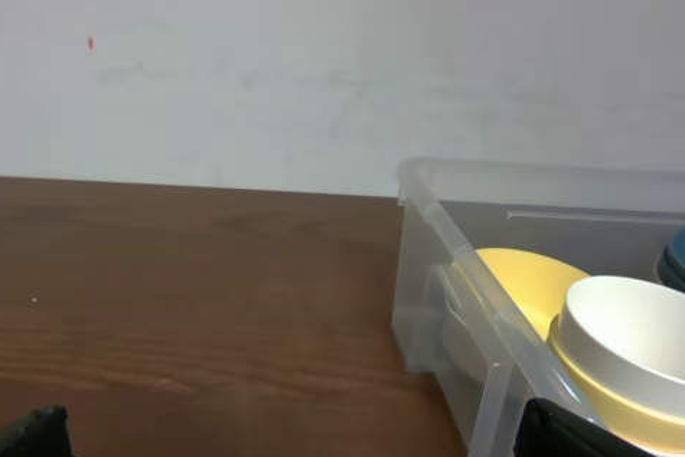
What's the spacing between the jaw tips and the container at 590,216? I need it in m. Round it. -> 0.38m.
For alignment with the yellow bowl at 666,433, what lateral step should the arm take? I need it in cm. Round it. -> Right: 15cm.
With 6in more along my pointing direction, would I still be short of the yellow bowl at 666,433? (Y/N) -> N.
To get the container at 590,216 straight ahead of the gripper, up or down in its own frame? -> Down.
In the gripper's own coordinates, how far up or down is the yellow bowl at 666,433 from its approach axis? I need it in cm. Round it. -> Down: 7cm.
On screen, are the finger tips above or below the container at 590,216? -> Below.
